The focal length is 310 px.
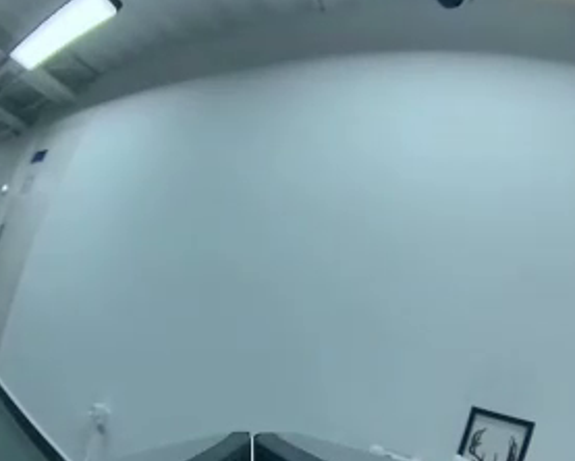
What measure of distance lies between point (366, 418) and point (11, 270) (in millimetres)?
2370

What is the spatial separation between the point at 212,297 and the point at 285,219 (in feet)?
1.228

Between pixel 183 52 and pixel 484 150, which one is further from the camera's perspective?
pixel 183 52

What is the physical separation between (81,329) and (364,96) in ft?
5.179

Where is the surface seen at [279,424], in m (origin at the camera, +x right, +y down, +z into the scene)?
(-0.013, 0.565, 0.810)

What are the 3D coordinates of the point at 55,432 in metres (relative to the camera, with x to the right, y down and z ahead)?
(-1.100, 0.943, 1.054)

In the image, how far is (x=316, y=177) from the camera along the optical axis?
3.643 feet

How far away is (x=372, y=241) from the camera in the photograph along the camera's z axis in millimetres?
951

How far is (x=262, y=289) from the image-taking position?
1.005m

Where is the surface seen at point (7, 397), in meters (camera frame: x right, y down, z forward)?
(-1.663, 0.951, 1.262)

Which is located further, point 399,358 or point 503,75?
point 503,75

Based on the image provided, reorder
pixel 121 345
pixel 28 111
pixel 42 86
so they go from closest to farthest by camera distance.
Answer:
pixel 121 345 < pixel 42 86 < pixel 28 111

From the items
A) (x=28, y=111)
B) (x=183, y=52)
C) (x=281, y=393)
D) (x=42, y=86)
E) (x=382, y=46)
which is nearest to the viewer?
(x=281, y=393)

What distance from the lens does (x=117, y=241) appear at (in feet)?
4.447

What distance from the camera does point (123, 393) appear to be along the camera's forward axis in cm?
101.9

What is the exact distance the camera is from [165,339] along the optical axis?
1.054m

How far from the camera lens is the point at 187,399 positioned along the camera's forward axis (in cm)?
92.8

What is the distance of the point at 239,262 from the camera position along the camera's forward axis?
3.537ft

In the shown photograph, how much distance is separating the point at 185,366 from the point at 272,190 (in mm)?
707

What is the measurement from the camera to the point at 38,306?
1.428 meters

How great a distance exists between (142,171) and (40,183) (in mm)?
1215

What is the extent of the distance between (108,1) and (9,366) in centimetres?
213.4

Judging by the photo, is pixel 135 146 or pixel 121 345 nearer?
pixel 121 345
